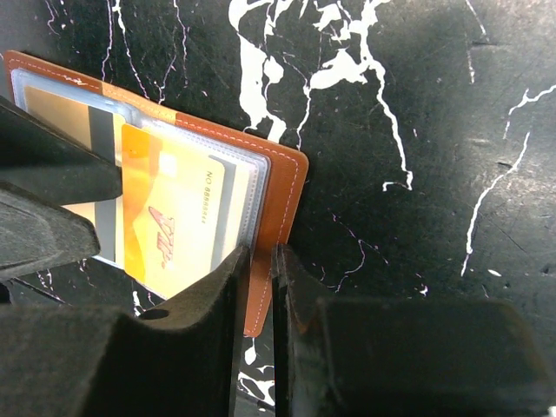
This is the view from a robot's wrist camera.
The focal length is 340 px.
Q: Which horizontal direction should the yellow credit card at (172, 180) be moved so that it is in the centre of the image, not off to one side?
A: right
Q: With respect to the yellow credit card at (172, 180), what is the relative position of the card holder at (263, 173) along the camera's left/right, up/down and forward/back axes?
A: 1.6 inches to the right, 0.1 inches up and 0.6 inches back
